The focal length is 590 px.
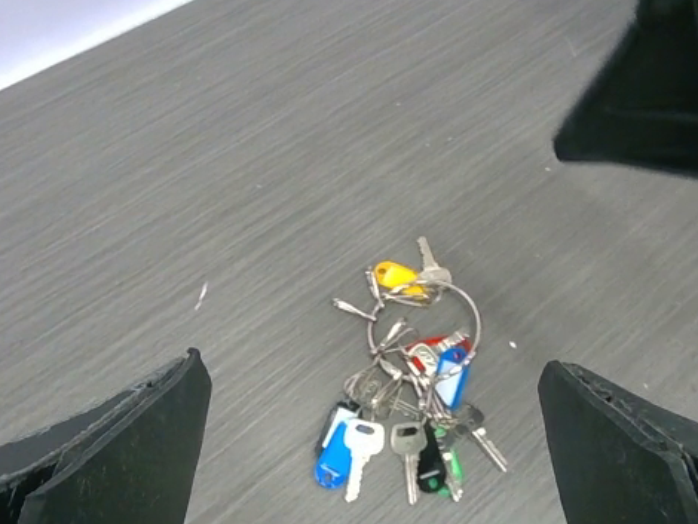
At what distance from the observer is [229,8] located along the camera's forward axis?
65.8 centimetres

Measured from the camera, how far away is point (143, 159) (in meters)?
0.545

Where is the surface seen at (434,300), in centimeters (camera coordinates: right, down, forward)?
(6.5, 3.0, 44.1)

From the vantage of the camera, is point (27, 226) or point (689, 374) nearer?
point (689, 374)

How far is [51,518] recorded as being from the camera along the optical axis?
7.7 cm

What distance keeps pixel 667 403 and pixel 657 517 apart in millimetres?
352

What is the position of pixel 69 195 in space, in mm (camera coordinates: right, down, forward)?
(-243, -57, 528)

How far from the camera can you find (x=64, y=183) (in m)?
0.536

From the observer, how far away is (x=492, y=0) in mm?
635

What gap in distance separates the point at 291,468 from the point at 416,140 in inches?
12.01

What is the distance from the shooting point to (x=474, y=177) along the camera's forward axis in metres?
0.504

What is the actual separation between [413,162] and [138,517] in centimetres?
44.5

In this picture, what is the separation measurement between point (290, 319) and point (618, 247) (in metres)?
0.266

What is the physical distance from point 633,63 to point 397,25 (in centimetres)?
45.3

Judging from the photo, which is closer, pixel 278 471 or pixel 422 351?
pixel 278 471

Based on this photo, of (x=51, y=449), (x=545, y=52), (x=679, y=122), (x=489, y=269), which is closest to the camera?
(x=51, y=449)

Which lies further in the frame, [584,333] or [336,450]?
[584,333]

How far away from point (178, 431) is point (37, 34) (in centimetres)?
62.3

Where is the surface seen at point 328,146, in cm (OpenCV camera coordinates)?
(-1.7, -10.4, 53.6)

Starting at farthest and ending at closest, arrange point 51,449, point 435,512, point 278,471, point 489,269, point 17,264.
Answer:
point 17,264 > point 489,269 > point 278,471 > point 435,512 > point 51,449

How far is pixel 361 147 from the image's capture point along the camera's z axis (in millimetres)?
532

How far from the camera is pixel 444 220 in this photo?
1.581 ft

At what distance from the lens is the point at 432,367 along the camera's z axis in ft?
1.346
